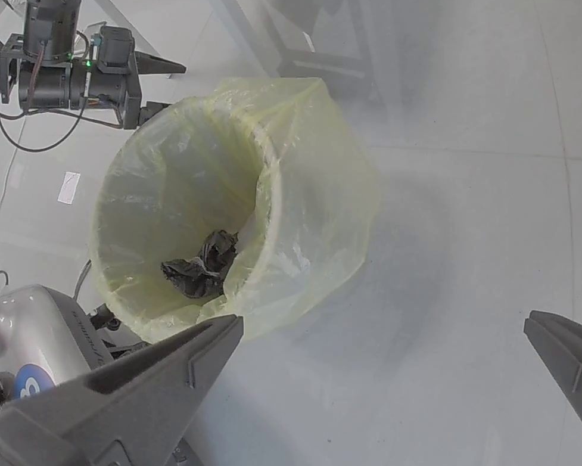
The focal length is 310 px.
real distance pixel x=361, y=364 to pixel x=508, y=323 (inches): 9
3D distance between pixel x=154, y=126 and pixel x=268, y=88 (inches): 5
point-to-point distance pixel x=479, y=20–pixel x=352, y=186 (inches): 19
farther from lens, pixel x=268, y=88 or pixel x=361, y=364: pixel x=361, y=364
